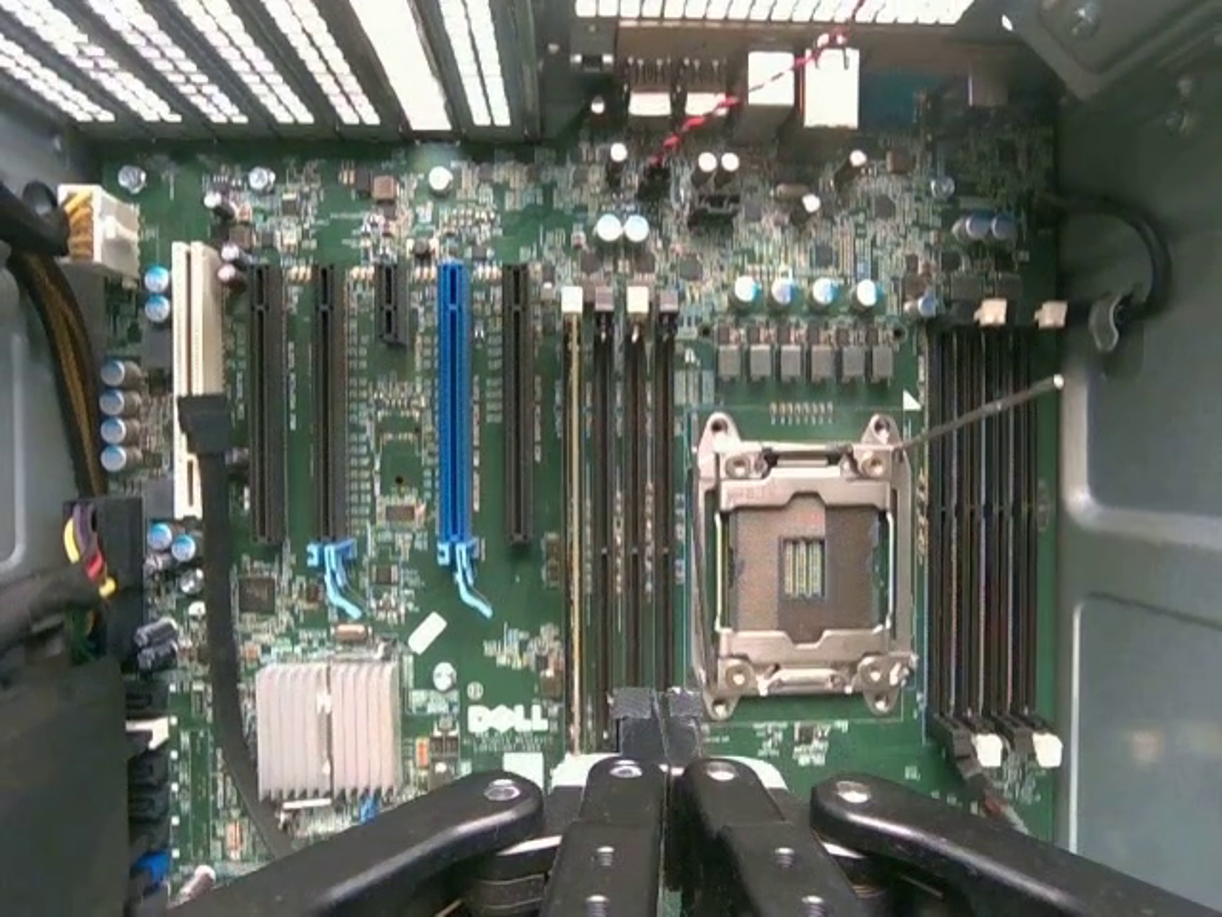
Q1. Quick one: tapping the heatsink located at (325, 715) to move it farther from the processor socket. right or left side, as seen in the image?
A1. right

Q2. If the robot clears objects from left to right in the image, which does it pick first, the processor socket or the heatsink?
A2. the heatsink

